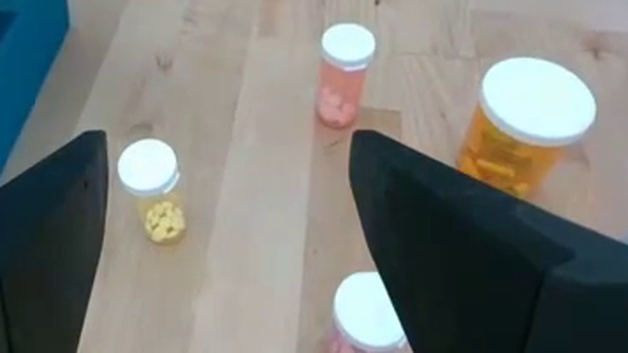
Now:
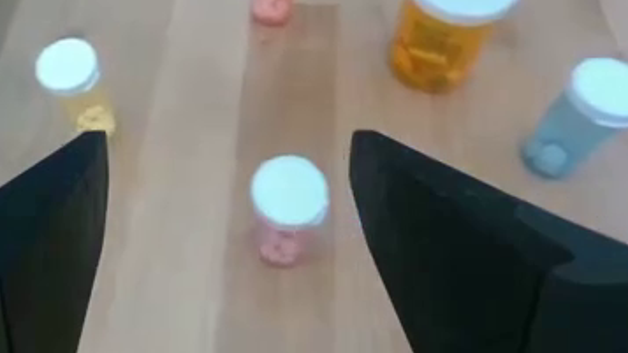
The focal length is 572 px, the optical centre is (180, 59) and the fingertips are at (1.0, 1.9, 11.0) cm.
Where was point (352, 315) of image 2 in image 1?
out of view
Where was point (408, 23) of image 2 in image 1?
[477, 135]
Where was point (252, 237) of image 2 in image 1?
[323, 349]
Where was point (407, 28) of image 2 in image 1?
[475, 140]
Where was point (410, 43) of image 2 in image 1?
[478, 154]
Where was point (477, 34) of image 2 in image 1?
[550, 152]
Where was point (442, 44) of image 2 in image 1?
[509, 156]
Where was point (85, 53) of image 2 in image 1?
[165, 155]
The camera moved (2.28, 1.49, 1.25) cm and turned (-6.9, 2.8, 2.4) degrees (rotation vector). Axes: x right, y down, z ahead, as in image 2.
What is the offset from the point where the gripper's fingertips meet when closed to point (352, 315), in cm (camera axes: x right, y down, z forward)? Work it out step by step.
Same point in image 1: out of view, so can't triangulate
Depth by eye: about 23.2 cm
Right of the camera: about 7.1 cm
Down from the camera: about 10.5 cm
From the fingertips = (right, down, depth) - fingertips = (7.1, 10.5, 23.2) - (1.0, 1.9, 11.0) = (6.1, 8.6, 12.2) cm
Between the fingers? no
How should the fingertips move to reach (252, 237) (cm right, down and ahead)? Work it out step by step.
Same point in image 1: (323, 349)
Lens distortion: small
Without the rotation = (323, 349) rotated by (6.9, -2.8, -2.4) degrees = (297, 259)
Parallax in x = 297 - 252 = 45 px
Pixels from centre = 297 - 180 = 117 px
Depth = (focal length * move right - pixels from centre * move ahead) / parallax = (572 * 2.28 - 117 * 1.25) / 45 = (1304.16 - 146.25) / 45 = 1157.91 / 45 = 25.7 cm
Right of the camera = (x - centre x) * depth / focal length = (252 - 180) * 25.7 / 572 = 3.2 cm
Down from the camera = (y - centre y) * depth / focal length = (237 - 59) * 25.7 / 572 = 8.0 cm
From the fingertips = (right, down, depth) - fingertips = (3.2, 8.0, 25.7) - (1.0, 1.9, 11.0) = (2.2, 6.1, 14.7) cm
Between the fingers? no
